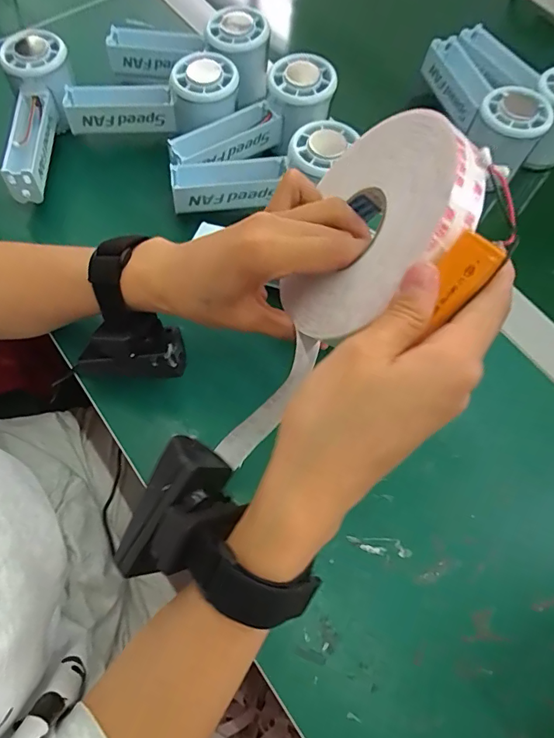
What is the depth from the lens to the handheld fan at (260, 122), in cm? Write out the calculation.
Edge pixels: (179, 165), (324, 58)
True size across the view ≈ 15.5 cm
Size in the image = √((324 - 179)² + (165 - 58)²) = 180 px
Focal length ≈ 450 px
Depth = focal length · true size / size in the image = 450 · 15.5 / 180 = 38.8 cm
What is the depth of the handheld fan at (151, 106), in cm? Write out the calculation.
Edge pixels: (68, 124), (238, 78)
True size across the view ≈ 16.0 cm
Size in the image = √((238 - 68)² + (124 - 78)²) = 176 px
Depth = focal length · true size / size in the image = 450 · 16.0 / 176 = 40.9 cm
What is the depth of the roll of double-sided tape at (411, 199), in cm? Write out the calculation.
Edge pixels: (281, 305), (467, 138)
True size across the view ≈ 12.9 cm
Size in the image = √((467 - 281)² + (305 - 138)²) = 250 px
Depth = focal length · true size / size in the image = 450 · 12.9 / 250 = 23.2 cm
